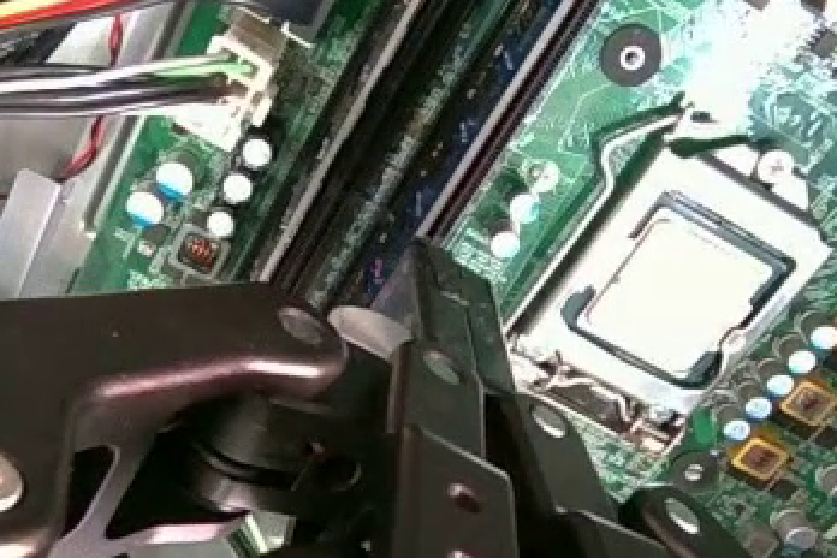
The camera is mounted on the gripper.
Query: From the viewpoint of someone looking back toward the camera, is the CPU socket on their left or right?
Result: Left
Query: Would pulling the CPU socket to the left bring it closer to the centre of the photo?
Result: Yes
